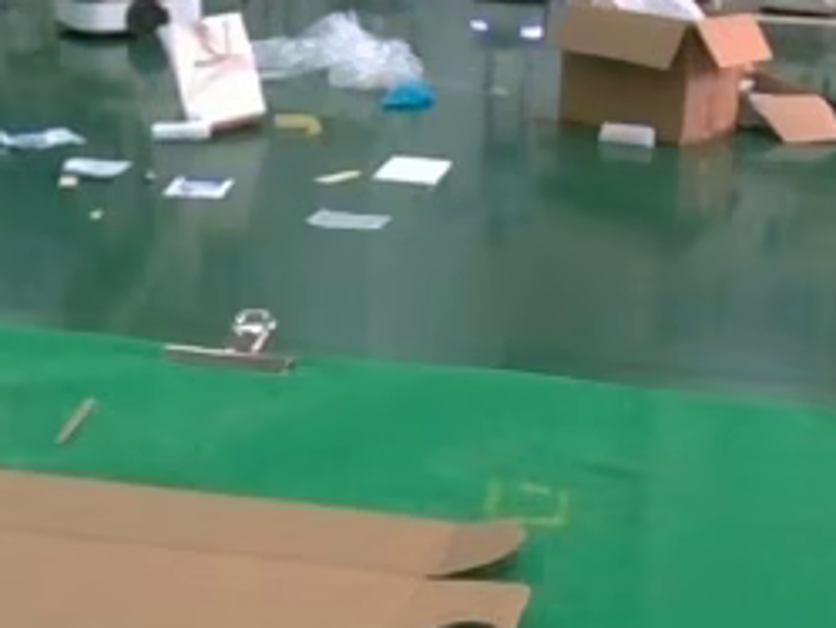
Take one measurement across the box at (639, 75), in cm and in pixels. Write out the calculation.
Physical span ≈ 56.9 cm
Opposite edges: (561, 69), (738, 84)
Apparent span = √((738 - 561)² + (84 - 69)²) = 178 px
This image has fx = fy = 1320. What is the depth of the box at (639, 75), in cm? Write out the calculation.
Distance = focal length · physical span / apparent span = 1320 · 56.9 / 178 = 422.0 cm
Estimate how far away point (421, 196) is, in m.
3.580
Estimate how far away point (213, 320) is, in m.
2.752
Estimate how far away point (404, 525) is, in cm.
59.4
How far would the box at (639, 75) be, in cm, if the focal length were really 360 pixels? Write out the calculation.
Distance = focal length · physical span / apparent span = 360 · 56.9 / 178 = 115.1 cm
